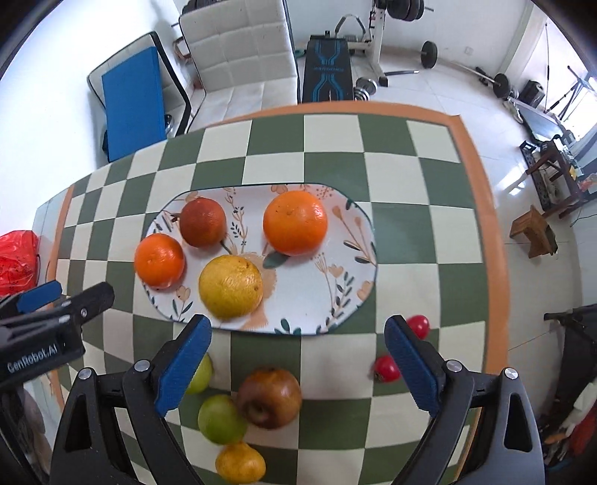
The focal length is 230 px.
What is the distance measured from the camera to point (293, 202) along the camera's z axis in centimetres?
21.0

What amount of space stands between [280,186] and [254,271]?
0.102m

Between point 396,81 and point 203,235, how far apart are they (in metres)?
1.837

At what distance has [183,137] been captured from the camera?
32.3 cm

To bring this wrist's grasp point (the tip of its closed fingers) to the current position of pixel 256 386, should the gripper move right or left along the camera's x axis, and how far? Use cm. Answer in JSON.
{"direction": "left", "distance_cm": 3.8}

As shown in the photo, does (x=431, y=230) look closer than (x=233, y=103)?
Yes

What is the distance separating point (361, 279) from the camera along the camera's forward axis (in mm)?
222

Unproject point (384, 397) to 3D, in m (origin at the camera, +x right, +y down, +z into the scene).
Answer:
(0.100, 0.163, 0.208)

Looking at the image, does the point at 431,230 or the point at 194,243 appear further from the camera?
the point at 431,230

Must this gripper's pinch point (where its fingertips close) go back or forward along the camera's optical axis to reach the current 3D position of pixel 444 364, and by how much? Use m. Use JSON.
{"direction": "back", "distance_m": 0.061}

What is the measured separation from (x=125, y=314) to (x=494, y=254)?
0.529m

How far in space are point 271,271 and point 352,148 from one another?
7.62 inches

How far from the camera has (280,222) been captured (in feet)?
0.682

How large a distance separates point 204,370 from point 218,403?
0.128 feet

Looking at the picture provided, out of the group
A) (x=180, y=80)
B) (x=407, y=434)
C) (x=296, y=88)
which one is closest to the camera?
(x=407, y=434)

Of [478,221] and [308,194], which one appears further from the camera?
[478,221]

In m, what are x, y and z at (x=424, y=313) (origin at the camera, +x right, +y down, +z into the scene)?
(0.145, 0.068, 0.226)

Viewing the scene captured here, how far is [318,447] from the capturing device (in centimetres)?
20.0

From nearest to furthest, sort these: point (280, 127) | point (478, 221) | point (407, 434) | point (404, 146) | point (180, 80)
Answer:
1. point (407, 434)
2. point (478, 221)
3. point (404, 146)
4. point (280, 127)
5. point (180, 80)

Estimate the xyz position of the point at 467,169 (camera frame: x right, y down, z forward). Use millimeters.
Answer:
(256, -125, 258)

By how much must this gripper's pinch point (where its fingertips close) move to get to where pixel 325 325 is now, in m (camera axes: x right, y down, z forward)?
(0.027, 0.033, 0.081)

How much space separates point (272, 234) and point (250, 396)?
15.3 centimetres

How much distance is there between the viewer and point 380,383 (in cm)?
21.3

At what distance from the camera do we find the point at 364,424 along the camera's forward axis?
0.203 metres

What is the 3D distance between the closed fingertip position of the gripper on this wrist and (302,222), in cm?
10.0

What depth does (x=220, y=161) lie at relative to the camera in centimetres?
29.9

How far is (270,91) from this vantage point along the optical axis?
0.727 m
